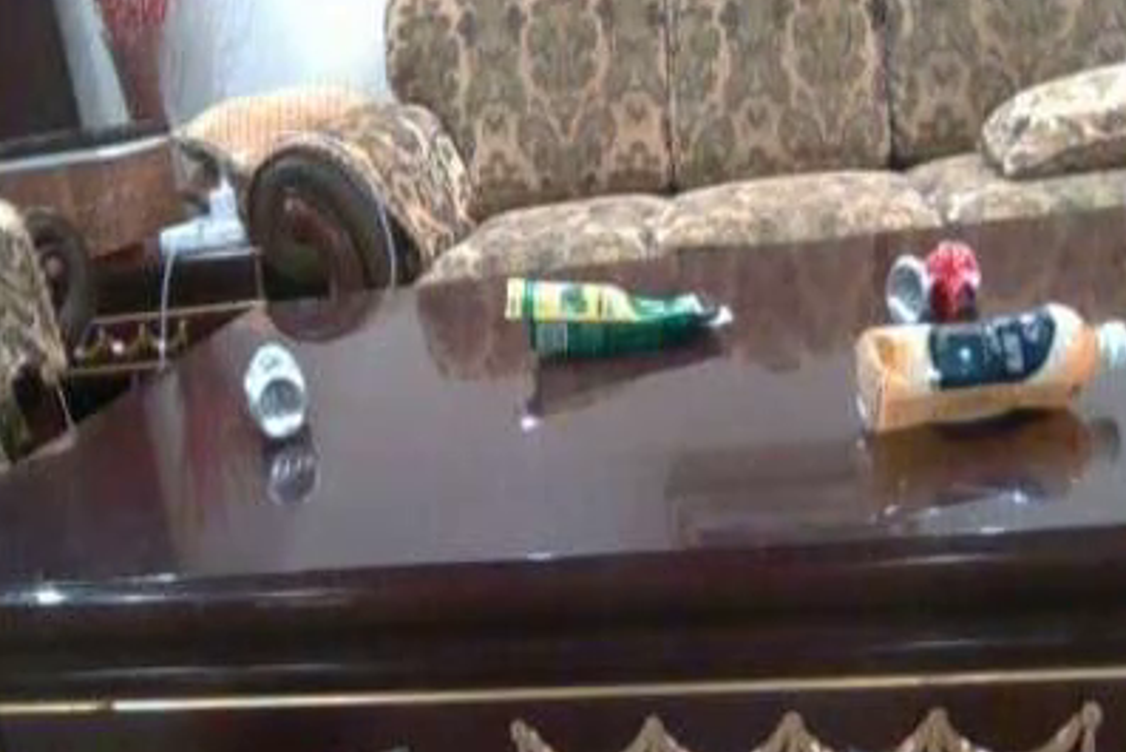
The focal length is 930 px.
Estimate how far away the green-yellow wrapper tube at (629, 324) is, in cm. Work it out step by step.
True span ≈ 23.4 cm
Endpoints: (507, 315), (705, 330)
Apparent span = sqrt((705 - 507)^2 + (330 - 315)^2) = 199 px
Distance from the camera = focal length * true span / apparent span = 930 * 23.4 / 199 = 109.4 cm
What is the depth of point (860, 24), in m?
2.21
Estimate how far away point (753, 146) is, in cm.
226.7
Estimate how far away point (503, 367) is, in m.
1.09
